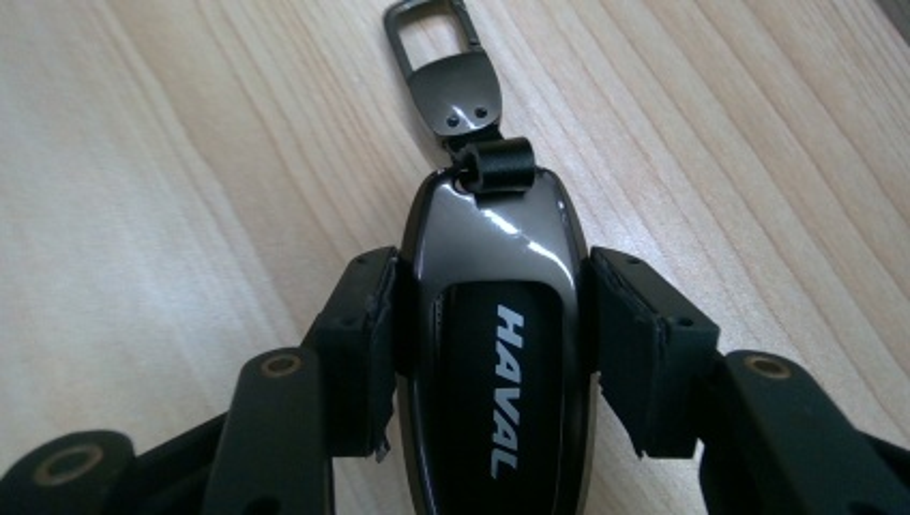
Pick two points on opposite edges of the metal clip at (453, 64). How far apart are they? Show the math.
Real span ≈ 2.0 cm
Endpoints: (409, 84), (484, 51)
Span in the image = √((484 - 409)² + (84 - 51)²) = 82 px
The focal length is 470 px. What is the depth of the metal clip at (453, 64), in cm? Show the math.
Distance from the camera = focal length × real span / span in the image = 470 × 2.0 / 82 = 11.5 cm
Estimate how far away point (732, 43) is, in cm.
11.9
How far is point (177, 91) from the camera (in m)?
0.124
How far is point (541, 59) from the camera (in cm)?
12.1
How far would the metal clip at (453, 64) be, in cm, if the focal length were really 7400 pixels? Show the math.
Distance from the camera = focal length × real span / span in the image = 7400 × 2.0 / 82 = 180.5 cm
